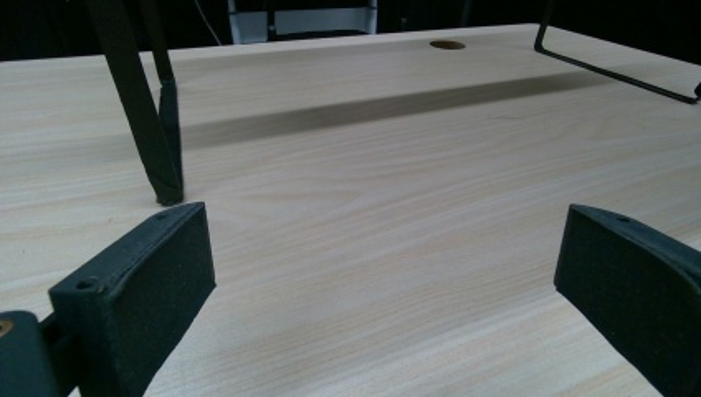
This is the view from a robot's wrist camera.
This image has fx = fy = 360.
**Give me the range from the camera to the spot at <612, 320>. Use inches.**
3.0

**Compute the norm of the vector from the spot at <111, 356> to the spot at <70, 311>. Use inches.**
0.4

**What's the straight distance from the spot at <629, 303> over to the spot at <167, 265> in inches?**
3.6

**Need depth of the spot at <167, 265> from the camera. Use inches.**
2.8

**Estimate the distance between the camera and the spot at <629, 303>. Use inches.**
2.8

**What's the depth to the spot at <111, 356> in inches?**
2.3

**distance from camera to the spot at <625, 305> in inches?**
2.8

